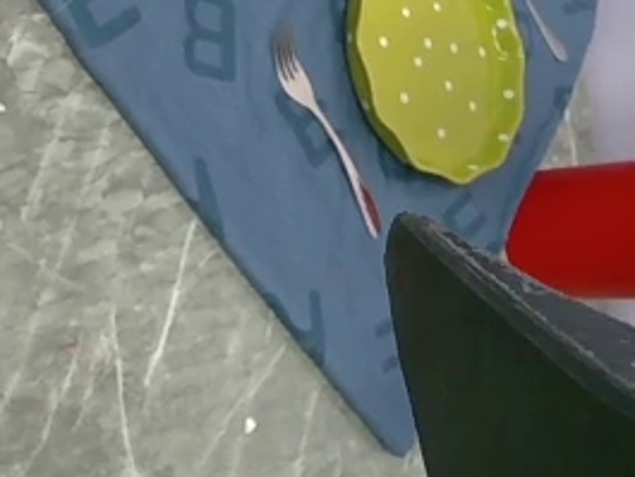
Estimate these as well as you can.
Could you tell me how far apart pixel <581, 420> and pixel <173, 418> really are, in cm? 47.3 cm
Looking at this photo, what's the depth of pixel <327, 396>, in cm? 63.1 cm
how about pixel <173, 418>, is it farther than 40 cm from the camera yes
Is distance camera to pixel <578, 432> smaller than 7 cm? no
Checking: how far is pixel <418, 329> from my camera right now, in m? 0.140 m
